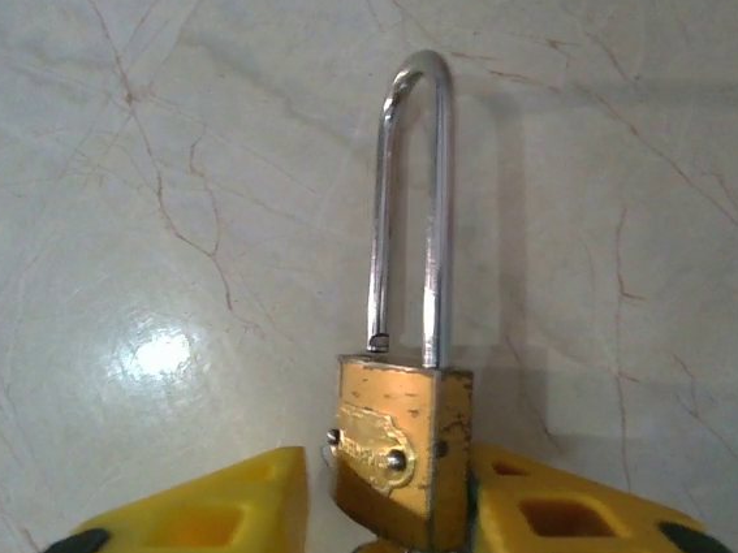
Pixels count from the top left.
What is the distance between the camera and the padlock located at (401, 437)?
About 78 mm from the camera.
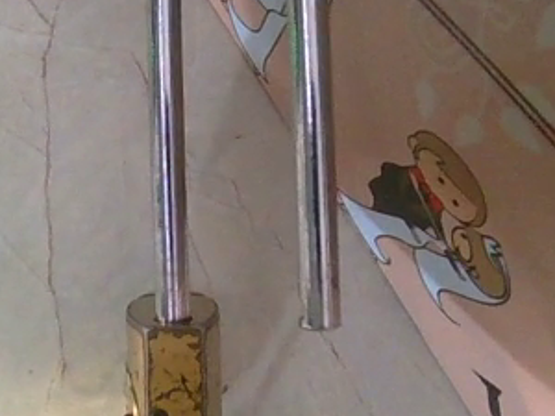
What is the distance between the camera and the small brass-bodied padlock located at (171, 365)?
About 86 mm from the camera.
